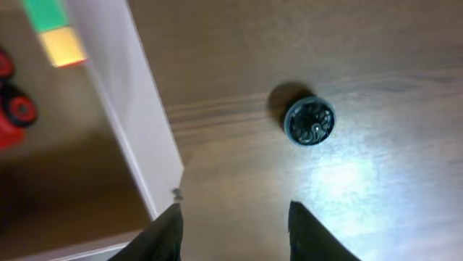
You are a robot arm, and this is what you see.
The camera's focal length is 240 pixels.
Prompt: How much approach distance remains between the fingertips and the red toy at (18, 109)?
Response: Around 13.1 centimeters forward.

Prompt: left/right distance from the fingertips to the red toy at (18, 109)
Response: Should be 19.7 centimeters to the left.

